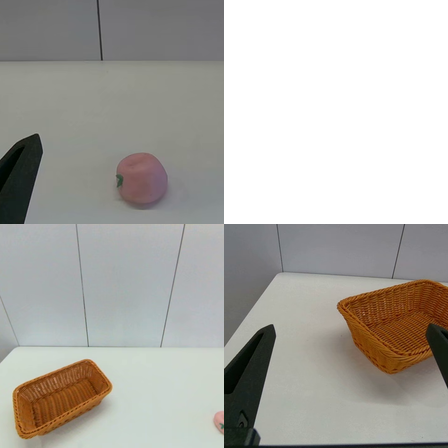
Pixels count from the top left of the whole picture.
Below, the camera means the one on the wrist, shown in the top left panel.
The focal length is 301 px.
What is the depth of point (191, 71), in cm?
63.1
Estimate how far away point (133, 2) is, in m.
0.60
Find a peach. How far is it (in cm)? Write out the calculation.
Location: (142, 178)
Edge pixels: (140, 152), (143, 206)
Apparent size = √((143 − 140)² + (206 − 152)²) = 54 px
Actual size ≈ 6.1 cm
Distance from the camera = focal length × actual size ÷ apparent size = 301 × 6.1 ÷ 54 = 34.0 cm
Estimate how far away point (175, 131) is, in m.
0.47
